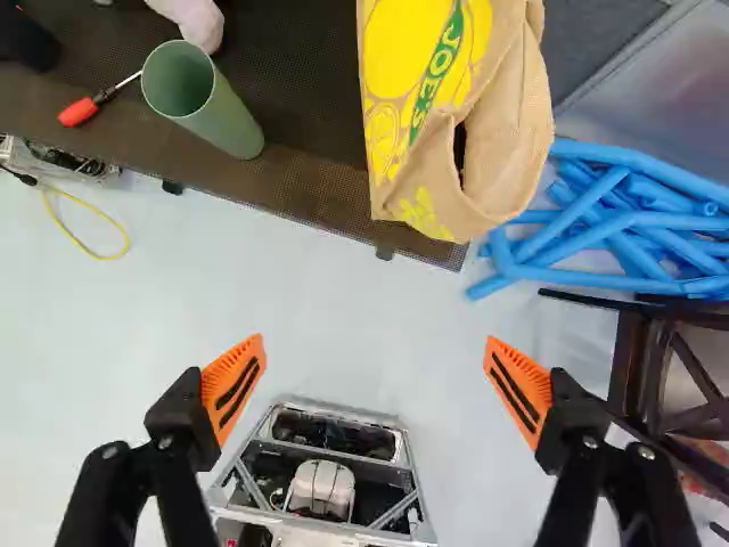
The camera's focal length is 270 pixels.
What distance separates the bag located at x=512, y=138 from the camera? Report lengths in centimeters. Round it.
22
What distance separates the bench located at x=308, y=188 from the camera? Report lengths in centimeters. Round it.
47
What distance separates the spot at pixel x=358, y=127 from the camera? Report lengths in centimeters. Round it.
47
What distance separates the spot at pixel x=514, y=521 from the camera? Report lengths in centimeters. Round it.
121
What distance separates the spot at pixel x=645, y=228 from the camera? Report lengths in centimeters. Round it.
99
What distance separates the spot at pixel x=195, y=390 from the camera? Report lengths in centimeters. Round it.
12
